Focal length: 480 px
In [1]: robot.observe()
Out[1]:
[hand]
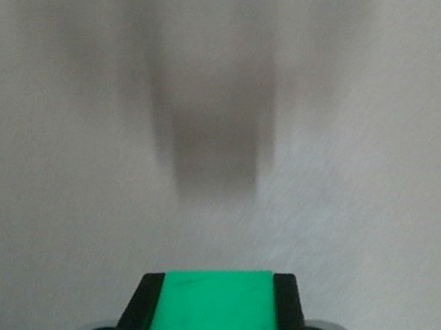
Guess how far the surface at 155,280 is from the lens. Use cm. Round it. 15 cm
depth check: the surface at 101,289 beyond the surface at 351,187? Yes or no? Yes
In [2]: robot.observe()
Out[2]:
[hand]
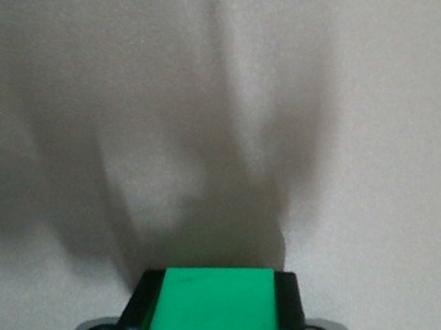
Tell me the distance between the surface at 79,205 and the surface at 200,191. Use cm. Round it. 4 cm
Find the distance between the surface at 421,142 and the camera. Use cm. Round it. 16 cm
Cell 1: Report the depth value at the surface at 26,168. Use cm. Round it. 22 cm
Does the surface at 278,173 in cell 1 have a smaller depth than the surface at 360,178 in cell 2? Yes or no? No
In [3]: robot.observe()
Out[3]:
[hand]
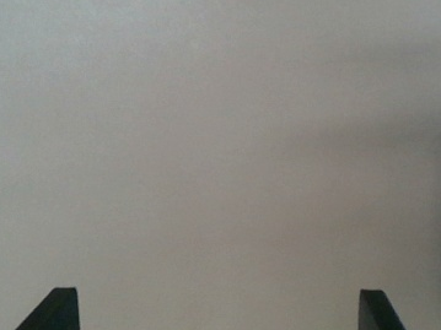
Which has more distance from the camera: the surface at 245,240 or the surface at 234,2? The surface at 245,240
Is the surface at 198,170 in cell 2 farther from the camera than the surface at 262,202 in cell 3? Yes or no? No
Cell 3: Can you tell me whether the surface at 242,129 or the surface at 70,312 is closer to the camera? The surface at 70,312
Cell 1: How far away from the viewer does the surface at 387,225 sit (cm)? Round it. 21 cm
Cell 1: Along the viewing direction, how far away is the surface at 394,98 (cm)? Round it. 19 cm
